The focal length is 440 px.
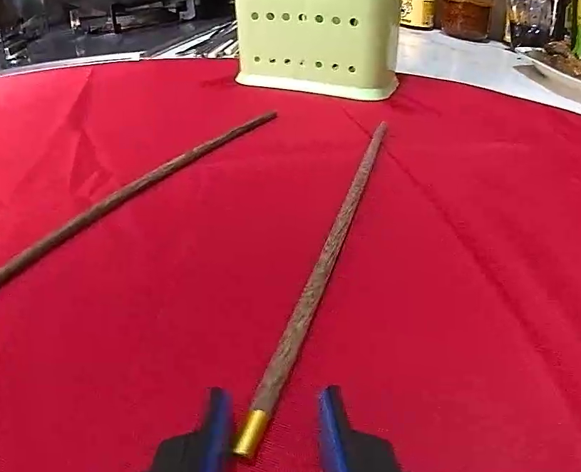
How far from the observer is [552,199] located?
23.9 centimetres

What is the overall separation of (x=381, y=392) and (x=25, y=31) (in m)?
1.077

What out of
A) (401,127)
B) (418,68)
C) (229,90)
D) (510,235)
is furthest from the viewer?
(418,68)

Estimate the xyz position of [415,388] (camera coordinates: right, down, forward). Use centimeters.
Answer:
(4.2, 5.0, 13.6)

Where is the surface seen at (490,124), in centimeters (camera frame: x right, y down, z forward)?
(16.4, -9.6, 33.0)

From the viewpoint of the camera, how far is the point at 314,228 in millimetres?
208

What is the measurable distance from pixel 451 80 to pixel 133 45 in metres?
0.425

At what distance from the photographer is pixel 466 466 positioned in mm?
113

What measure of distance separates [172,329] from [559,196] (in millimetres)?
241

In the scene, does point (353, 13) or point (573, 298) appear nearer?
point (573, 298)

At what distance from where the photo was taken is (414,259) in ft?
0.625

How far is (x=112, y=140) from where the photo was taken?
0.984 feet

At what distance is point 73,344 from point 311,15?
305mm

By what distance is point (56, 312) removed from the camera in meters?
0.163

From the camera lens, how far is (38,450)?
0.113m

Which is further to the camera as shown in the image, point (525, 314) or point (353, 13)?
point (353, 13)

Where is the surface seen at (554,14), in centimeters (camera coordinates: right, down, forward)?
(47.4, -41.6, 61.6)

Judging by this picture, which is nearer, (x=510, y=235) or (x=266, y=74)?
(x=510, y=235)

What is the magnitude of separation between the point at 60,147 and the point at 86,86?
0.549 ft

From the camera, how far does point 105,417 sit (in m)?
0.126

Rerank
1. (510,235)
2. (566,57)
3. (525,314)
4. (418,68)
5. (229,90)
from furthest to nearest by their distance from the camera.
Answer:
(566,57) > (418,68) > (229,90) > (510,235) > (525,314)

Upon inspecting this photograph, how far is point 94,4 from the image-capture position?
60.8 cm
